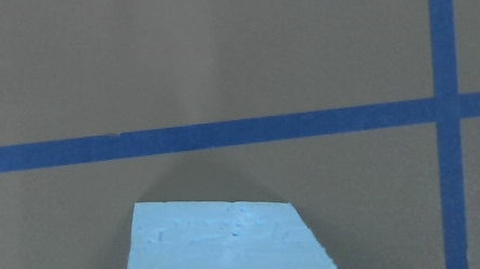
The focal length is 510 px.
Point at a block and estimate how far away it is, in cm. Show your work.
Location: (230, 260)
Opposite edges: (128, 261), (332, 261)
Size in the image = 332 - 128 = 204 px
Real size ≈ 6.0 cm
Depth = focal length * real size / size in the image = 510 * 6.0 / 204 = 15.0 cm
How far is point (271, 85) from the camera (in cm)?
19.9
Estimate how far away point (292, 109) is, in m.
0.200
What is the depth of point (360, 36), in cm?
20.0
